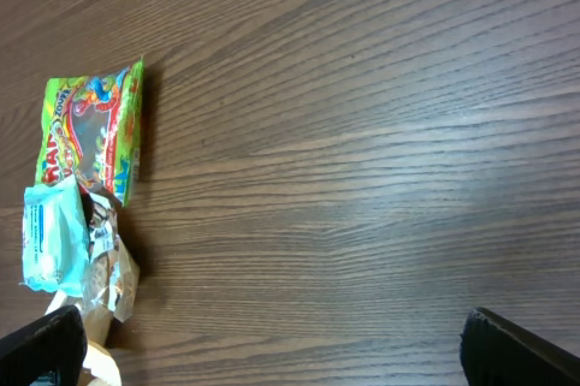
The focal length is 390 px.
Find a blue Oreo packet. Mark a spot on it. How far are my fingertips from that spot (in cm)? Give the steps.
Where the fingertips would meet: pixel (270, 327), depth ≈ 9.5 cm
Blue Oreo packet: pixel (55, 238), depth ≈ 40.3 cm
Ahead = object depth - fingertip depth = 40.3 - 9.5 = 30.8 cm
Right of the fingertips ≈ -22.3 cm
Down from the fingertips ≈ 2.2 cm
Distance = sqrt(ahead^2 + right^2 + down^2) = sqrt(30.8^2 + (-22.3)^2 + 2.2^2) = 38.1 cm
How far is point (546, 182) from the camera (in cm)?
25.3
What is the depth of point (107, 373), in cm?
38.1
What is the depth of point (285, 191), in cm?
33.6
